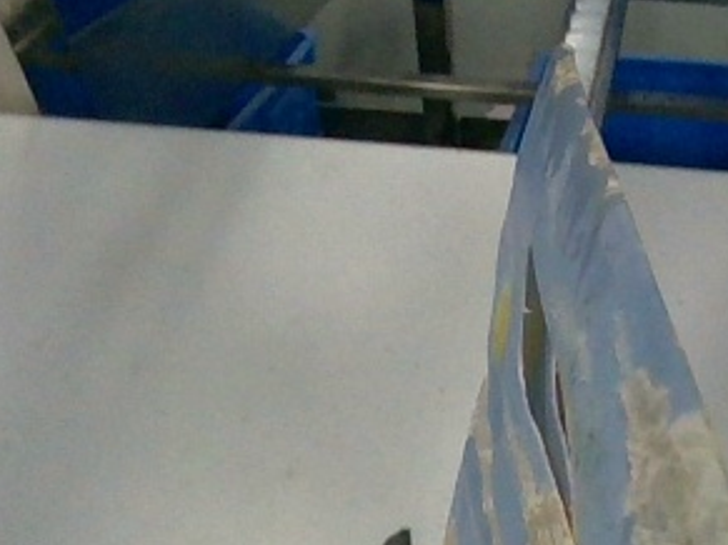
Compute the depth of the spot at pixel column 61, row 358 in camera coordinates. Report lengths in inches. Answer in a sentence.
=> That's 13.4in.
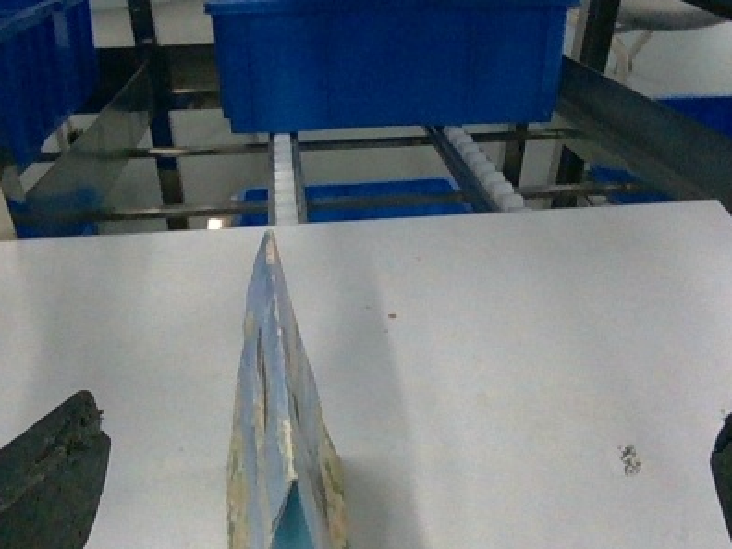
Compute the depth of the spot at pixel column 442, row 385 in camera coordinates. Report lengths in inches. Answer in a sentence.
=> That's 17.4in.
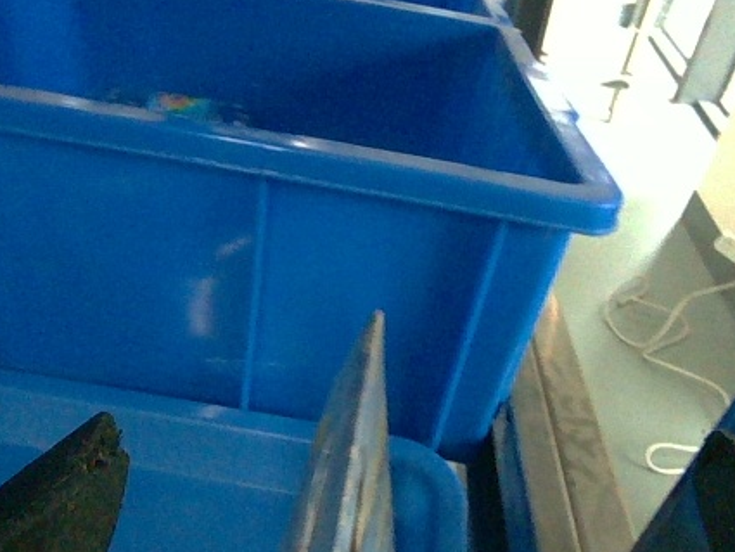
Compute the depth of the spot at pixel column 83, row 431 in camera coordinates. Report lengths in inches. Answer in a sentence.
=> That's 3.6in.
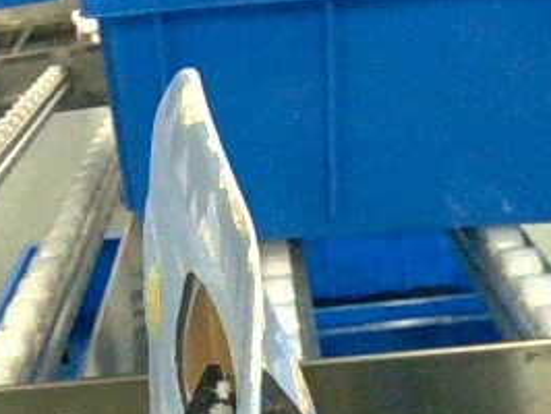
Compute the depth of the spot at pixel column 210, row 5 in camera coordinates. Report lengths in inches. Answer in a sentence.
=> That's 19.2in.
